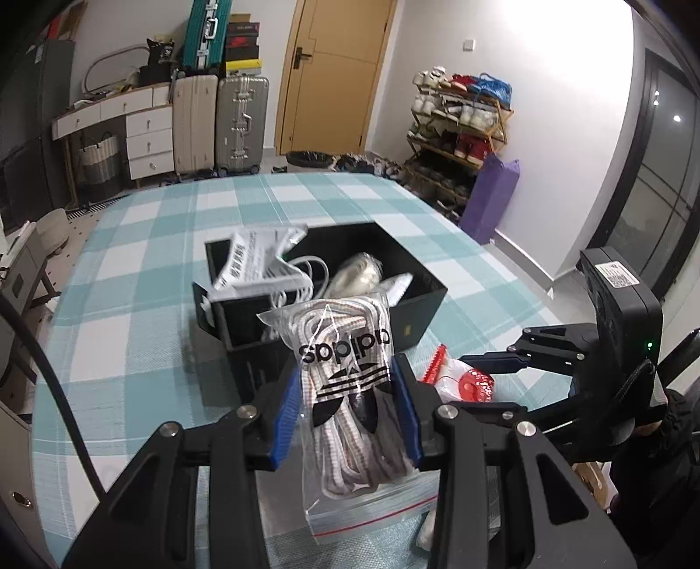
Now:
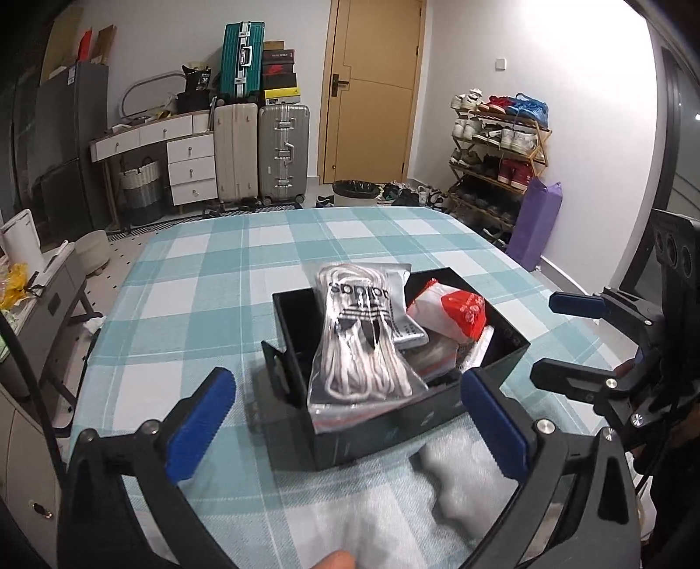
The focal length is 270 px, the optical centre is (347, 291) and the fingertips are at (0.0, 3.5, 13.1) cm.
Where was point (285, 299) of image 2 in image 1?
[215, 248]
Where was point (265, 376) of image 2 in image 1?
[196, 316]
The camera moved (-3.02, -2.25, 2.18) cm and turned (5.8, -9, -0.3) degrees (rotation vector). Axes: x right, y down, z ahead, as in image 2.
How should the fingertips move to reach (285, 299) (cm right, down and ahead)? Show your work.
Match in image 1: (215, 248)
Lens distortion: too large to triangulate
Estimated depth ≈ 20.9 cm
Right of the camera = (x - centre x) * depth / focal length = (285 - 347) * 20.9 / 270 = -4.8 cm
Down from the camera = (y - centre y) * depth / focal length = (299 - 291) * 20.9 / 270 = 0.6 cm
From the fingertips = (right, down, depth) - fingertips = (-4.8, 0.6, 20.9) - (0.0, 3.5, 13.1) = (-4.8, -2.9, 7.8) cm
Would the fingertips close on that exact spot? no
